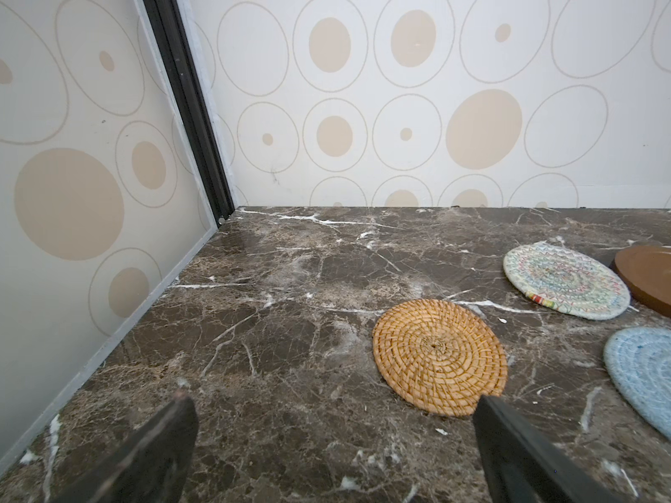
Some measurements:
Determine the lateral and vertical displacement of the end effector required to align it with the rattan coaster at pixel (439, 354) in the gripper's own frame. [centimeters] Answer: Right 8.6 cm, then down 8.5 cm.
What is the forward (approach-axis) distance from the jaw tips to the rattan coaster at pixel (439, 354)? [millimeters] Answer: About 108 mm.
